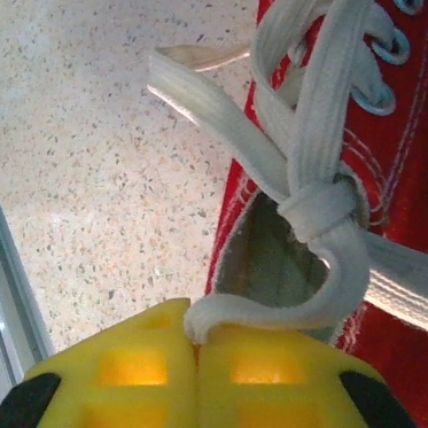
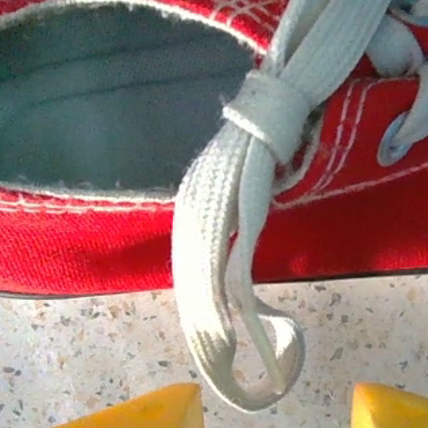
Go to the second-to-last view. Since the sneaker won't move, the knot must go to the right in the image to meet it.
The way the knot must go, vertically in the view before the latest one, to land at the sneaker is up.
